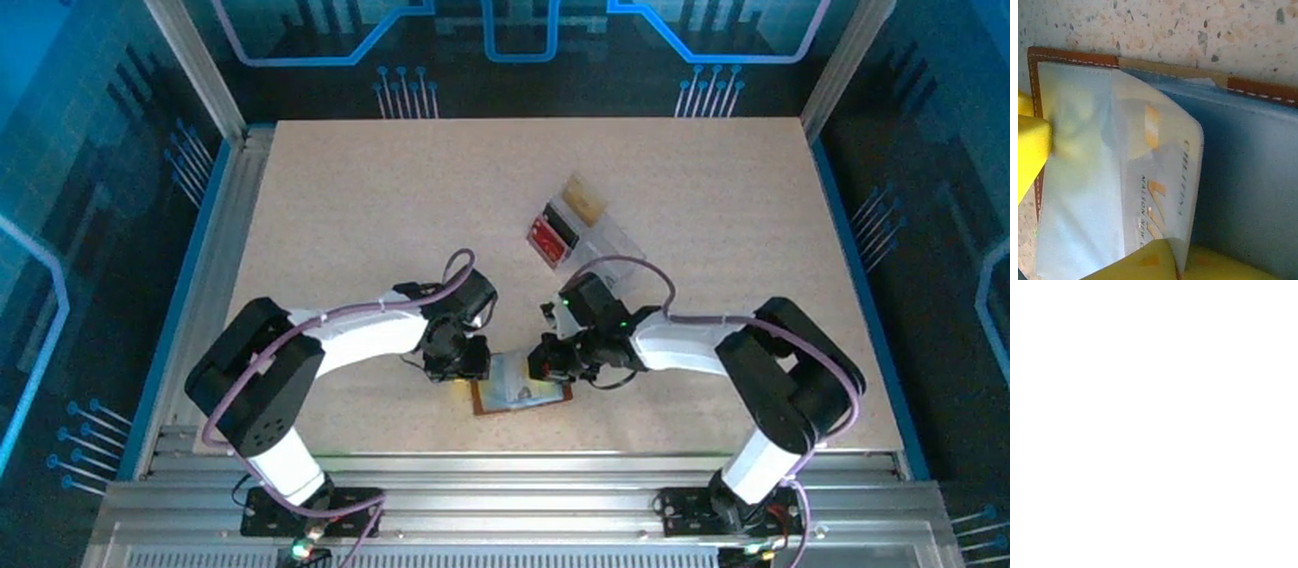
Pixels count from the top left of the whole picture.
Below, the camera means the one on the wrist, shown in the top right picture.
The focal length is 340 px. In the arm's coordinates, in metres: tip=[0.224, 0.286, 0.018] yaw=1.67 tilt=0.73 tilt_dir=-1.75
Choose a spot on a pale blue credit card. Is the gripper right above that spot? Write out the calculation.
Pale blue credit card: at (1160, 152)
Spot straight below the gripper: (1207, 240)
Gap right in the image ≈ -0.005 m
Gap up in the image ≈ 0.031 m
Image right, in the arm's axes = (cos(yaw), sin(yaw)) = (cos(1.67), sin(1.67)) = (-0.099, 0.995)
Image up, in the arm's axes = (-sin(yaw), cos(yaw)) = (-0.995, -0.099)
Move = gap right * image right + gap up * image up = -0.005 * (-0.099, 0.995) + 0.031 * (-0.995, -0.099) = (-0.030, -0.008) m
Goal = tip + move = (0.224, 0.286) + (-0.030, -0.008) = (0.194, 0.278) m
Distance to move = sqrt((-0.030)^2 + (-0.008)^2) = 0.031 m
Lined up (within 0.02 m)? 0.031 >= 0.02, so no
